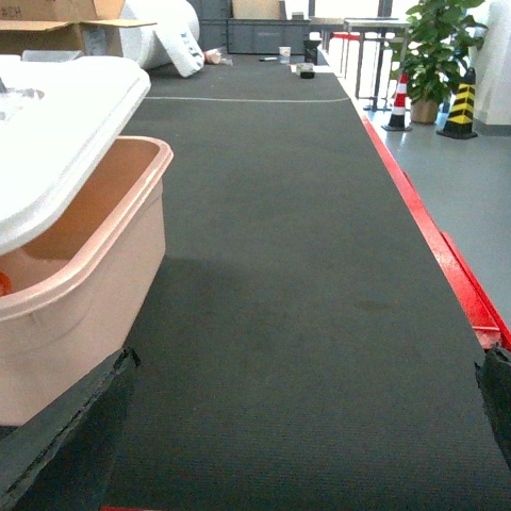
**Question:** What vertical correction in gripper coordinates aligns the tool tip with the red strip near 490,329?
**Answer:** Down 21.3 cm.

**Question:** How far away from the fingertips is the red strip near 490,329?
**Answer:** 41.5 cm.

